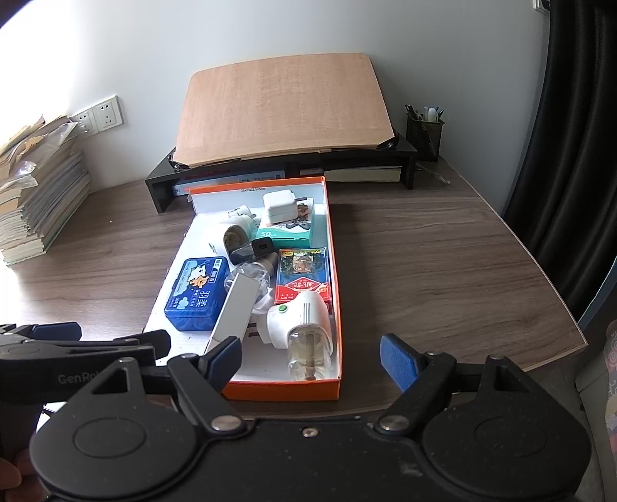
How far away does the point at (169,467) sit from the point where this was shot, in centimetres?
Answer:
About 3.9 centimetres from the camera.
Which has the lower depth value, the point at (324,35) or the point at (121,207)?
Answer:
That's the point at (324,35).
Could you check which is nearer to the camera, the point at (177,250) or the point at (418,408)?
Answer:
The point at (418,408) is closer to the camera.
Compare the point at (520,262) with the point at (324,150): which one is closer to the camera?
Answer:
I'd say the point at (520,262).
